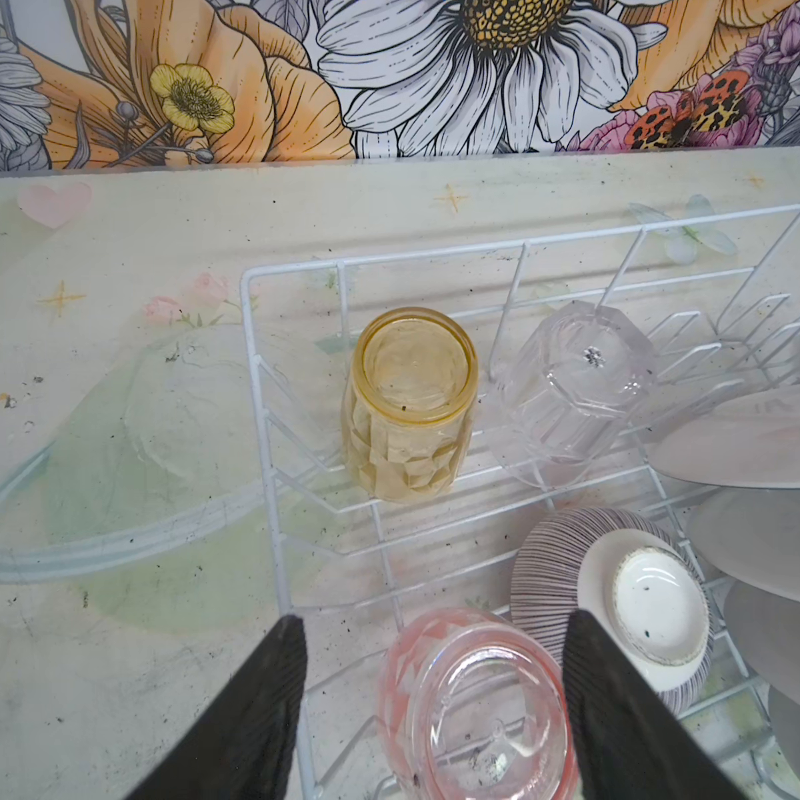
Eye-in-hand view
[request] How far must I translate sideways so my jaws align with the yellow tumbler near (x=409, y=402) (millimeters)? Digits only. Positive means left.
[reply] +11
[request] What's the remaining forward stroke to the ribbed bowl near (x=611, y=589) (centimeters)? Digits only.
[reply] 9.0
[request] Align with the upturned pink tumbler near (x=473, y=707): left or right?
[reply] right
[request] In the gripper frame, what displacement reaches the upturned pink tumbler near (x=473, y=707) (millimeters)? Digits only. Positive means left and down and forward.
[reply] [-14, +81, +34]
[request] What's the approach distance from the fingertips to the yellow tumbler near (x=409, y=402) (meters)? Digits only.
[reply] 0.122
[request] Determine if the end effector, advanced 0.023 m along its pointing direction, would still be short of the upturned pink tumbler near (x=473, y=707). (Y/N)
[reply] Y.
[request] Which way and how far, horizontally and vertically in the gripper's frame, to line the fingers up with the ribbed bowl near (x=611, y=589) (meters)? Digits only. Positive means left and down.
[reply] [-0.085, +0.091]
